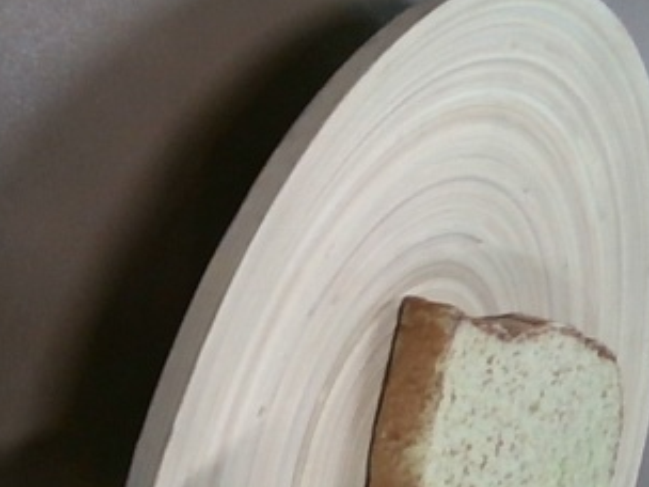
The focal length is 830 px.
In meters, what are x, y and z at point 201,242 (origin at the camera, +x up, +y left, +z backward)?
(0.000, 0.031, -0.203)

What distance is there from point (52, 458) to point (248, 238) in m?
0.070

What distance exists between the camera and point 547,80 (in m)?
0.264

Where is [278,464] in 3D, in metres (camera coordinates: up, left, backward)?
(-0.057, 0.012, -0.213)

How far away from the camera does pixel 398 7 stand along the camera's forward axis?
260mm

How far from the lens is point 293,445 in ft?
0.719

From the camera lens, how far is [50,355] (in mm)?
169

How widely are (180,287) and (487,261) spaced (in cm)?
13.1

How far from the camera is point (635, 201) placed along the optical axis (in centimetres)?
33.6

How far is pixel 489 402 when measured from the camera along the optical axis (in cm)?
27.5

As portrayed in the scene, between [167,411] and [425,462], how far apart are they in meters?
0.127

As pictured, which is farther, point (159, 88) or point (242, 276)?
point (159, 88)

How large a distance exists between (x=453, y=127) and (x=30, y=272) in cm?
12.7

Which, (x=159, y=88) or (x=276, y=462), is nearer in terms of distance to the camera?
(x=159, y=88)

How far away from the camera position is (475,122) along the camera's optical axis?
0.815 ft

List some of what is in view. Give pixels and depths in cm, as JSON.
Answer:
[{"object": "plate", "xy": [489, 182], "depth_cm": 27.4}, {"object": "bread", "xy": [511, 470], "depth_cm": 29.3}]

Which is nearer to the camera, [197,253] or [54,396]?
[54,396]

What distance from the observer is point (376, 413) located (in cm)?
25.9
